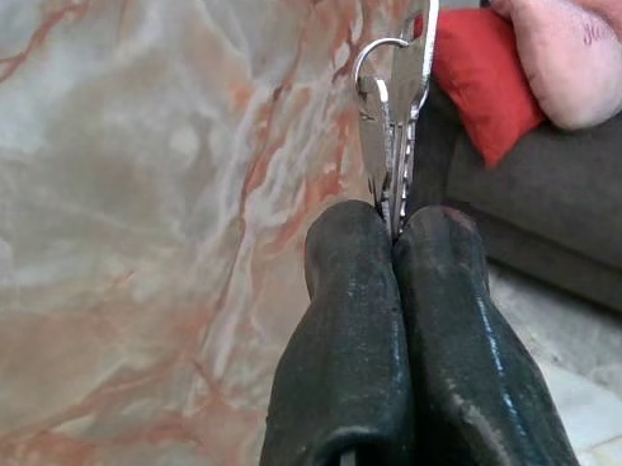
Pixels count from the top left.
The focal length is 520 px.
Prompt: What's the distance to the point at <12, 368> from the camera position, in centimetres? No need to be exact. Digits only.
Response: 30

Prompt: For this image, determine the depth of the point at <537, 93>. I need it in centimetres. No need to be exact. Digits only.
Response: 100

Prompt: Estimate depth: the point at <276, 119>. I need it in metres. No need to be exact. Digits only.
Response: 0.44

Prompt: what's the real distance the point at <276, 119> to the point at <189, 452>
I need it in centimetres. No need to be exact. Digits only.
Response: 32

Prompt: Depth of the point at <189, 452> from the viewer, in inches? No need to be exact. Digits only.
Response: 19

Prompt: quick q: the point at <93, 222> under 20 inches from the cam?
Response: Yes

